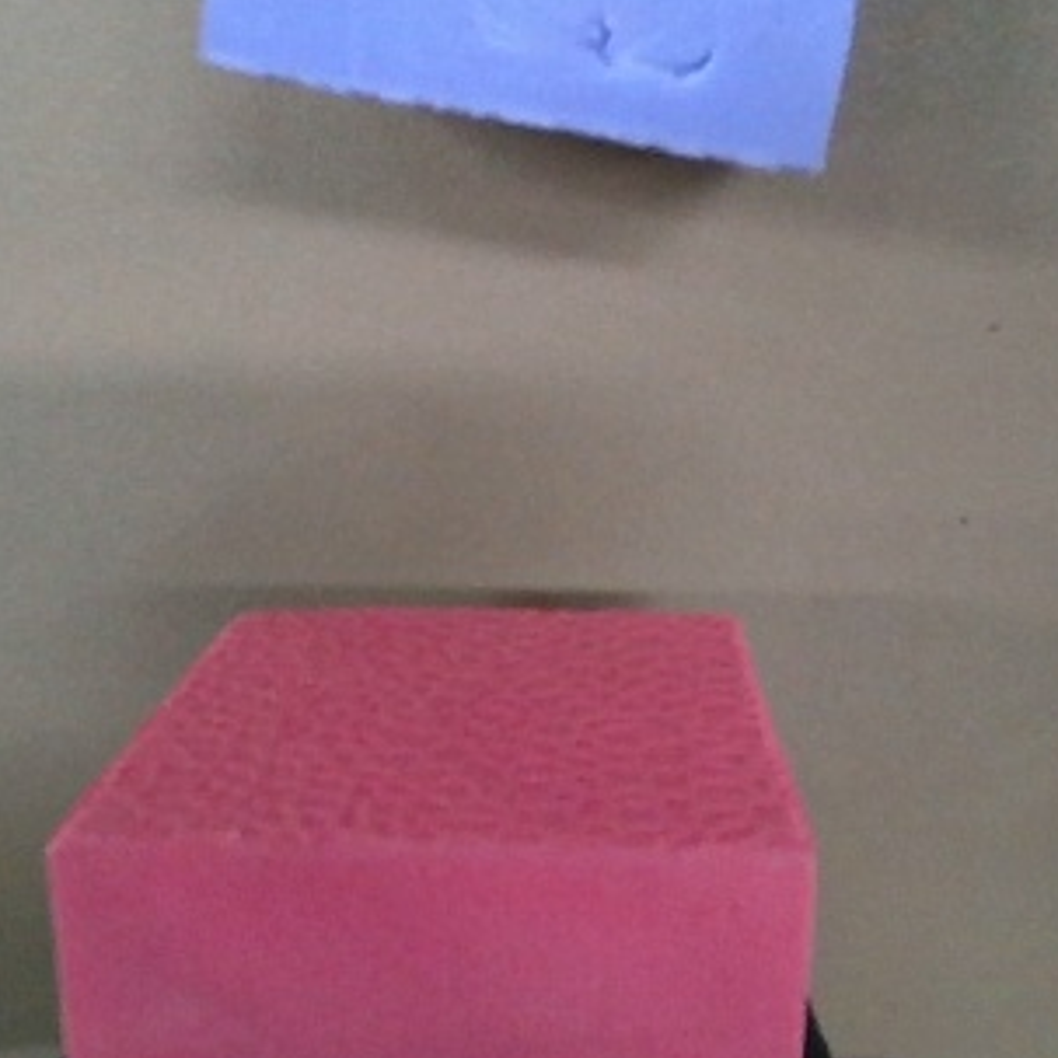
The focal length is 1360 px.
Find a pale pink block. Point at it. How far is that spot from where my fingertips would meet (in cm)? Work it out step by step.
Where the fingertips would meet: pixel (474, 1022), depth ≈ 16.4 cm
Pale pink block: pixel (434, 895), depth ≈ 9.4 cm
Ahead = object depth - fingertip depth = 9.4 - 16.4 = -7.0 cm
Right of the fingertips ≈ 0.2 cm
Down from the fingertips ≈ -3.5 cm
Distance = √(ahead² + right² + down²) = √((-7.0)² + 0.2² + (-3.5)²) = 7.8 cm
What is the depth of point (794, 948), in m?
0.10
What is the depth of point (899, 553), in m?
0.20
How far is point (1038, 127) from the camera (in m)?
0.18
